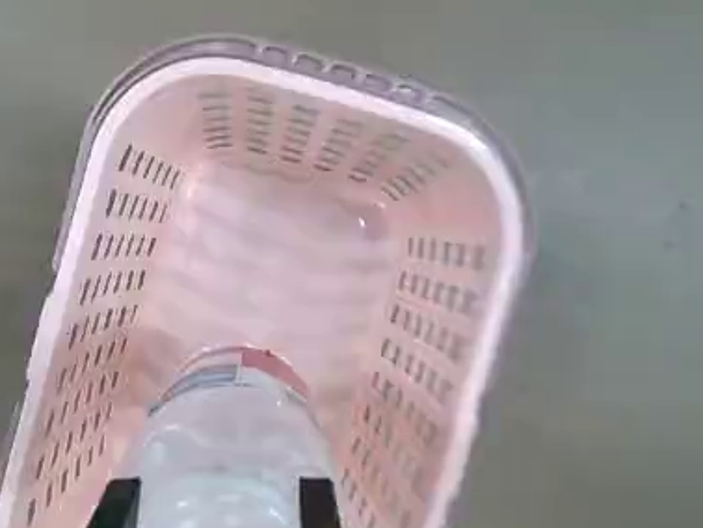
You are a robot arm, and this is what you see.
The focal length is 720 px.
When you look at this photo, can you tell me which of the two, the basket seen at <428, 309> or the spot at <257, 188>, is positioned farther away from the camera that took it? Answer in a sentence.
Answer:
The spot at <257, 188> is the more distant one.
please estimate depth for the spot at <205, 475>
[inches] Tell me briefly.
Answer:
6.3 in from the camera.
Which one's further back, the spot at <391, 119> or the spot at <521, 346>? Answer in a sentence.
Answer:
I think the spot at <521, 346>.
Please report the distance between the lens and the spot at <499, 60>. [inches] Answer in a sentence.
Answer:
It's 19.3 in away.
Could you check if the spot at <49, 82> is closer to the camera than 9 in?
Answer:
nope
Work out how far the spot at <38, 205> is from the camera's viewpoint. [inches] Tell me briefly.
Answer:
Estimated at 18.1 in.
